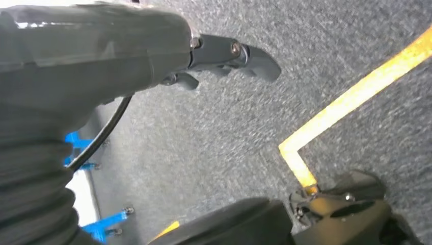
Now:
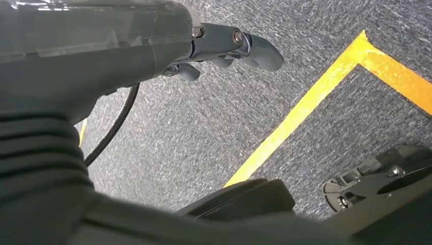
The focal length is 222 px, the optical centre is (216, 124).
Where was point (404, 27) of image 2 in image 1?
out of view
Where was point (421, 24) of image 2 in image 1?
out of view
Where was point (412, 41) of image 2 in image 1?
out of view
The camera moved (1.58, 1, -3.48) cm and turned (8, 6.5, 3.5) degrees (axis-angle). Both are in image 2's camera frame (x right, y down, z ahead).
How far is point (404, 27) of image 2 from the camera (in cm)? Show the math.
Same point in image 1: out of view, so can't triangulate
Depth by eye: about 30.7 cm
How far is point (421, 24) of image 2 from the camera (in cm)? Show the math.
Same point in image 1: out of view, so can't triangulate
Depth by eye: about 29.7 cm
